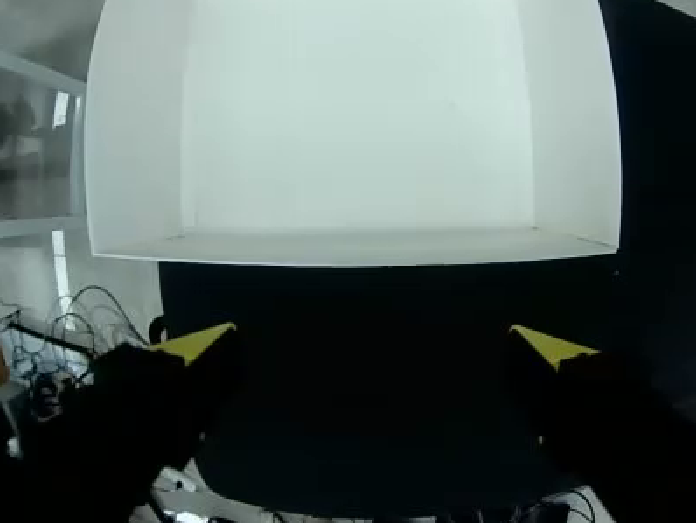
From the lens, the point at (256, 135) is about 338 millimetres away.
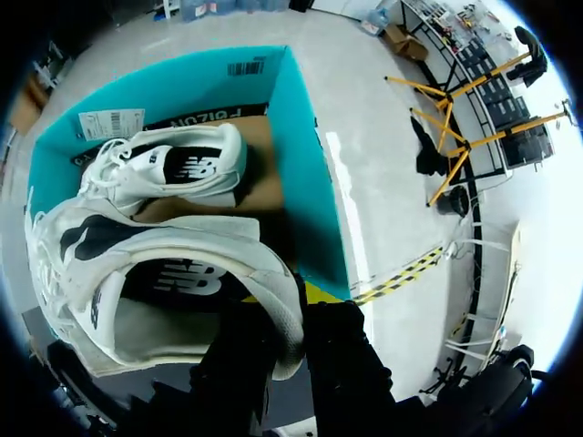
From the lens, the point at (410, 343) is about 1289 millimetres away.
